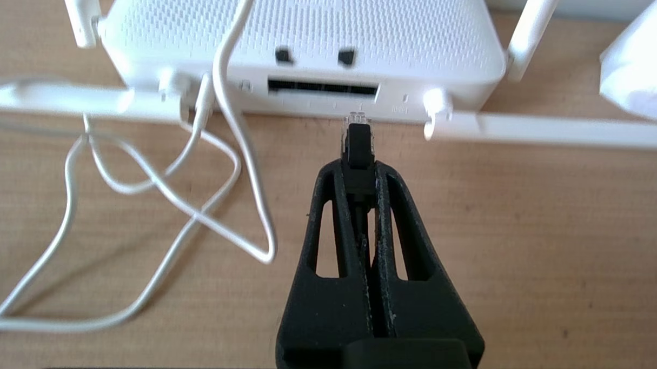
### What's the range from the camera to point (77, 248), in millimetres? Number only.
146

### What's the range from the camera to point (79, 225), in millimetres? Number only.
151

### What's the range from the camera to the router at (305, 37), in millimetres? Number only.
174

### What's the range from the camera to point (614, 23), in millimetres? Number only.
272

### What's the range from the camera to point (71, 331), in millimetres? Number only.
131

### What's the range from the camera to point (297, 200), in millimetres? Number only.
168

